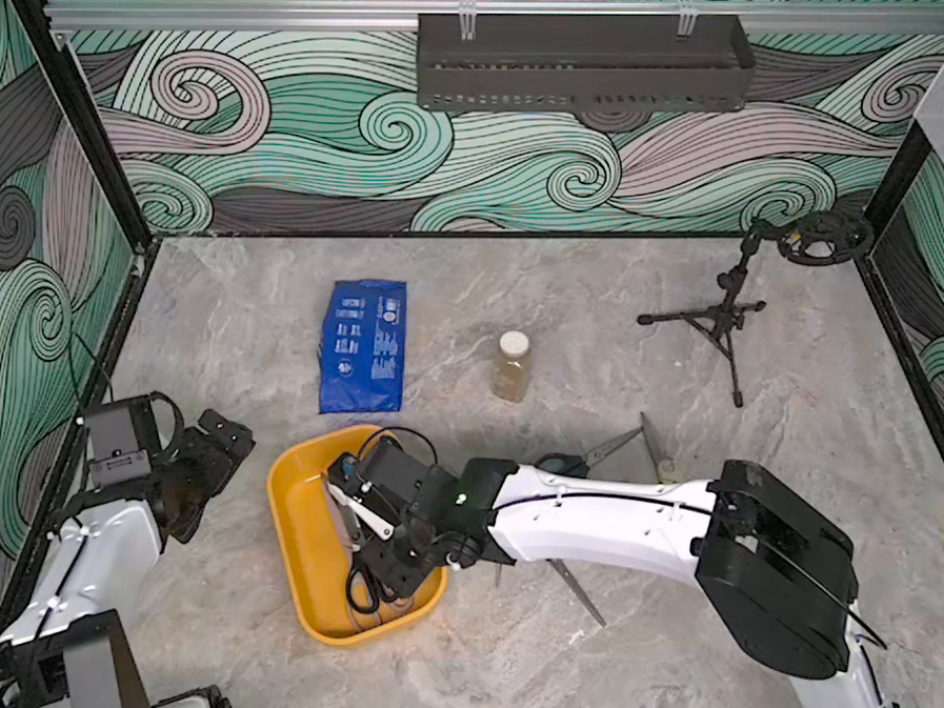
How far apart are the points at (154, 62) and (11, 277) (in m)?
0.340
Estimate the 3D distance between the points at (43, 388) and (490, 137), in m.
0.707
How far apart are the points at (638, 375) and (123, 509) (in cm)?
69.4
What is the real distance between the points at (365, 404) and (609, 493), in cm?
51.9
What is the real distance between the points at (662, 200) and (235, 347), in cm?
69.9
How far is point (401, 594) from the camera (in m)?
0.752
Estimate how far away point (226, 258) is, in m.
1.216
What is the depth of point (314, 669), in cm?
82.0
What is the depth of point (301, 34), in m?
1.020
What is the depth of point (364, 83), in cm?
107.7
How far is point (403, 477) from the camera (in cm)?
67.3
